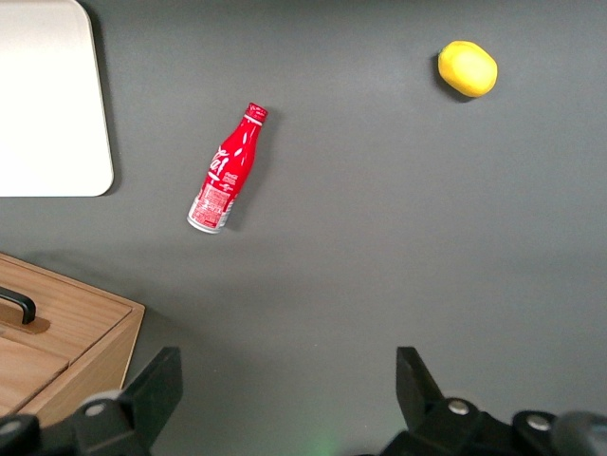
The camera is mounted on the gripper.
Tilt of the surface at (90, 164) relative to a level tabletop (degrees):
1
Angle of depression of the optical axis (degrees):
76
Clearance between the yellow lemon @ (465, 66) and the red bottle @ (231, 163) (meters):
0.234
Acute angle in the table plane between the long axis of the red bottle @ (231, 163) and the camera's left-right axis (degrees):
61
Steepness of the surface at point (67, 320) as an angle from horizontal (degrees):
90
